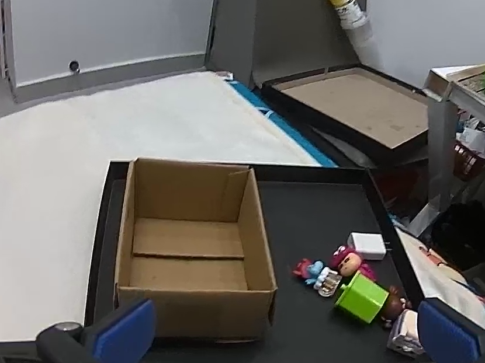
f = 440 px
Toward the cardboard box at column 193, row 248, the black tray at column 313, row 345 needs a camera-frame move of 0.152 m left, 0.110 m up and 0.055 m forward.
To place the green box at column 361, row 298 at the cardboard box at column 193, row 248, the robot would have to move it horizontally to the left in the image.
